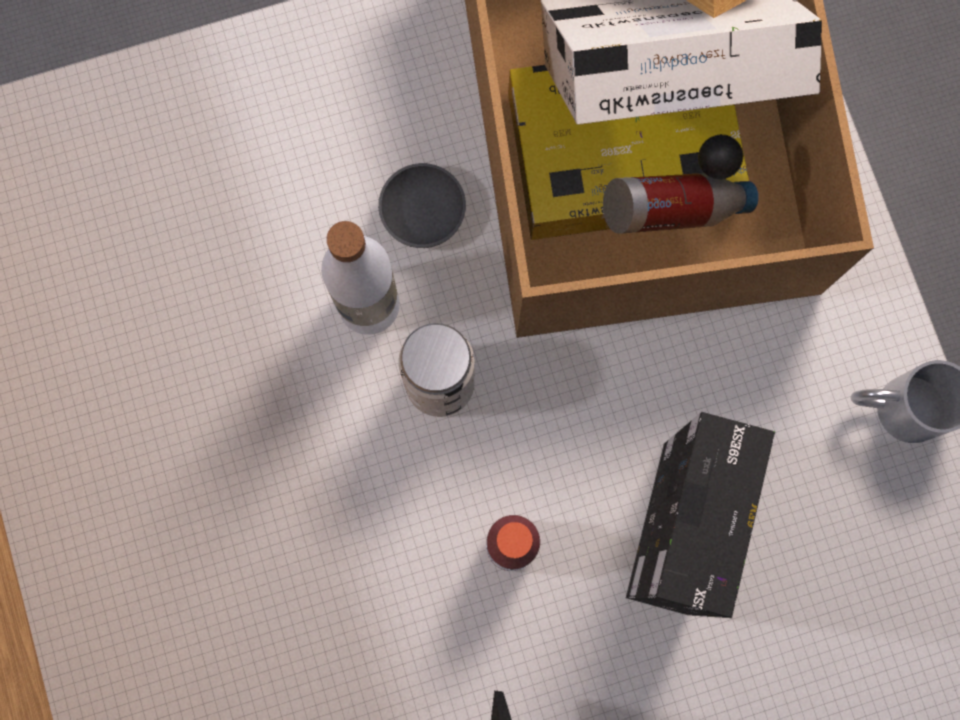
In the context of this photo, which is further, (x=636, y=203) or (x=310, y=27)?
(x=310, y=27)

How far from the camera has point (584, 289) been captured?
108.8 centimetres

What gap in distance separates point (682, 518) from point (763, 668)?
267 mm

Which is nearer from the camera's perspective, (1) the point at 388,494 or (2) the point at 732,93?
(2) the point at 732,93

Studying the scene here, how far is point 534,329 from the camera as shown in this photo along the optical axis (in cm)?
122.3

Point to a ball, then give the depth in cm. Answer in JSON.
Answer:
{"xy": [720, 156], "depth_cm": 113.4}

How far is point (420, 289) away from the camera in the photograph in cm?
126.0

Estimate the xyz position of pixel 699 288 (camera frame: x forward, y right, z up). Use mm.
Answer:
(1151, 195, 63)

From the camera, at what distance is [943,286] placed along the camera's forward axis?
6.905 ft

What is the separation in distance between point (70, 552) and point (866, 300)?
2.614 ft

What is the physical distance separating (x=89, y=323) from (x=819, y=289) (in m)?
0.702

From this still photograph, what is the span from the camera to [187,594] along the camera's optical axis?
120.6 centimetres

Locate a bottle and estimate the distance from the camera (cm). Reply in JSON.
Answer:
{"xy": [674, 202], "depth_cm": 113.3}

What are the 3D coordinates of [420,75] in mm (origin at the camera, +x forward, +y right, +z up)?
(1301, -60, 286)

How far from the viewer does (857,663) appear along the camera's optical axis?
3.925ft

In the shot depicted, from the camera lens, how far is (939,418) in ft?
4.050

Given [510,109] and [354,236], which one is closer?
[354,236]

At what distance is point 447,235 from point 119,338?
0.332 meters

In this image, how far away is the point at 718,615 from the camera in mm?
1012
